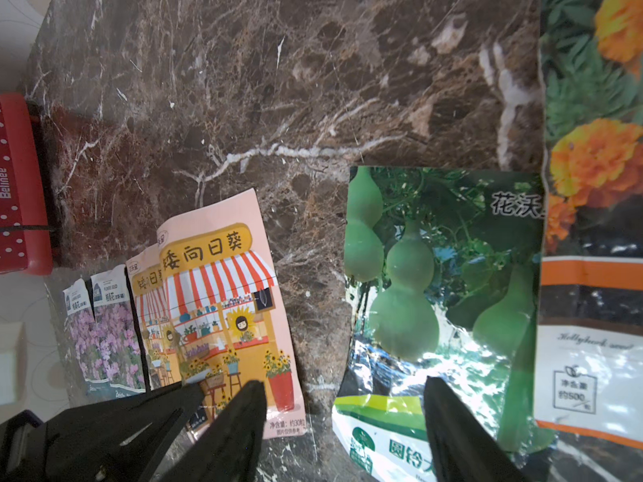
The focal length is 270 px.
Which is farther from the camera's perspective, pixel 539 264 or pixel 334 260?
pixel 334 260

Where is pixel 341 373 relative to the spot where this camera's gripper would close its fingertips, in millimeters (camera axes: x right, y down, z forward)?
(6, 33, 85)

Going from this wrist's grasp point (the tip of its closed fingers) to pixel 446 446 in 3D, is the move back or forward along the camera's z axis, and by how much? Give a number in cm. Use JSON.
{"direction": "back", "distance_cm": 2.1}

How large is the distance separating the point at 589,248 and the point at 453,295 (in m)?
0.056

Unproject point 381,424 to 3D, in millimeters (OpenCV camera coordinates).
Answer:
(36, 101, 156)

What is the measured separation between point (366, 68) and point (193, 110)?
166 mm

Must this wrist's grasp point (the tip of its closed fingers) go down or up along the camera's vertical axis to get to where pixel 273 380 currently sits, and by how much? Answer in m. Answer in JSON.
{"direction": "down", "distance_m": 0.052}

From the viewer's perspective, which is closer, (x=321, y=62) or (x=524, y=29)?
(x=524, y=29)

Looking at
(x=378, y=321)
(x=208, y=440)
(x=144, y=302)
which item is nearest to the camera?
(x=208, y=440)

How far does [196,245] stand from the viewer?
0.819 feet

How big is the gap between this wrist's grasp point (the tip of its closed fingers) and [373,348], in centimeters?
6.4

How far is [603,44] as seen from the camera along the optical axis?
0.088 meters

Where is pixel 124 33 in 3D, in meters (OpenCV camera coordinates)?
(-0.204, -0.203, 0.299)

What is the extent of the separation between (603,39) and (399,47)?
0.269 ft

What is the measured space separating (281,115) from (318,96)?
0.031 metres

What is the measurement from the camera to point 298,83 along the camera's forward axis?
0.579 feet

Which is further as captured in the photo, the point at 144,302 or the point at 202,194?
the point at 144,302

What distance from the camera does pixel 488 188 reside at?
11.6 centimetres

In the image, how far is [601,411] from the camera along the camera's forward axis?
0.332ft

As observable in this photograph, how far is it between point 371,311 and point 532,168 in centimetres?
10.2

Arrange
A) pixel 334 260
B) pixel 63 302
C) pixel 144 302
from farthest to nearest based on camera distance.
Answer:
pixel 63 302, pixel 144 302, pixel 334 260

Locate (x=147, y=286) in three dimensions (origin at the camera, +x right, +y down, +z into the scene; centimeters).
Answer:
(-19.8, 4.9, 32.9)

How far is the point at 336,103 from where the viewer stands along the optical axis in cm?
16.2

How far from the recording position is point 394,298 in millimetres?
146

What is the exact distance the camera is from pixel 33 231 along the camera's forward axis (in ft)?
1.552

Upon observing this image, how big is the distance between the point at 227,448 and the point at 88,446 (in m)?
0.163

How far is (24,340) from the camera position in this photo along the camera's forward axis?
61.5cm
